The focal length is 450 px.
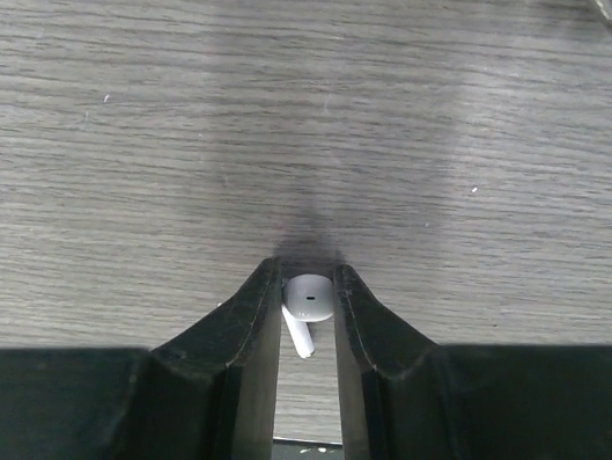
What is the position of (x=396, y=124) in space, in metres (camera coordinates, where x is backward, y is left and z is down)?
(-0.134, -0.027, -0.031)

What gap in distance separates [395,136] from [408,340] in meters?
0.071

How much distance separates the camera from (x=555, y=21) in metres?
0.122

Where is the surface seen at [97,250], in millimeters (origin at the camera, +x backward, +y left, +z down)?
(-152, 70, 7)

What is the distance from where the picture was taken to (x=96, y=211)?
0.148 m

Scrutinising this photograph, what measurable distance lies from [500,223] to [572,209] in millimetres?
23

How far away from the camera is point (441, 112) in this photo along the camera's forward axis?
132 millimetres

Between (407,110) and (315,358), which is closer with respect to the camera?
(407,110)

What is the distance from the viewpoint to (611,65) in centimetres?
12.6

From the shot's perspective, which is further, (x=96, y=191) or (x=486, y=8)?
(x=96, y=191)

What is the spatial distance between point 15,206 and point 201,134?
6.7cm

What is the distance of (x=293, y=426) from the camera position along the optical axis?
0.175 m

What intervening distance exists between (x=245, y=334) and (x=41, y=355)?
5.7 cm

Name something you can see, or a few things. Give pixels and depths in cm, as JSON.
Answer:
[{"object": "tiny white stemmed plastic earbud", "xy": [309, 298], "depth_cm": 14.5}]

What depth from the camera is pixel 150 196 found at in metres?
0.145

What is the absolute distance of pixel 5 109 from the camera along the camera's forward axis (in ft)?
0.451

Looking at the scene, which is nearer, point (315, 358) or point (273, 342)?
point (273, 342)

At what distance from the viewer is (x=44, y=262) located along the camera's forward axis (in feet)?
0.508
